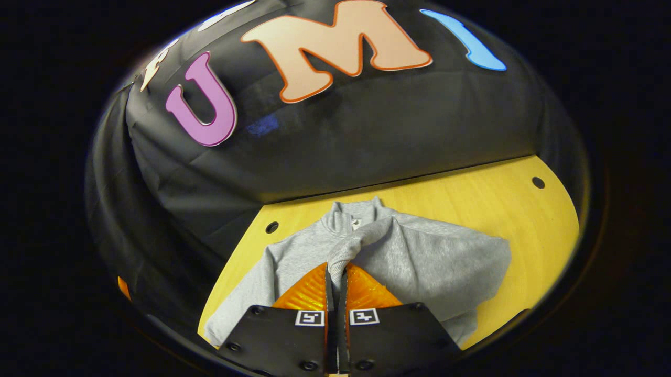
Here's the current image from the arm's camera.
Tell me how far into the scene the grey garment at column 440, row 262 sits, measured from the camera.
22.3 centimeters.
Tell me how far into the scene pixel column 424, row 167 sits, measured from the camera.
44.3 centimeters.
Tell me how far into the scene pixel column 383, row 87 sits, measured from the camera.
31.0 centimeters.
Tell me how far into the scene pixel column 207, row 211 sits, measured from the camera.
54.5 centimeters.
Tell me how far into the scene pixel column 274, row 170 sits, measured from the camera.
49.0 centimeters.
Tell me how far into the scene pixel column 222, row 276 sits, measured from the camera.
41.4 centimeters.
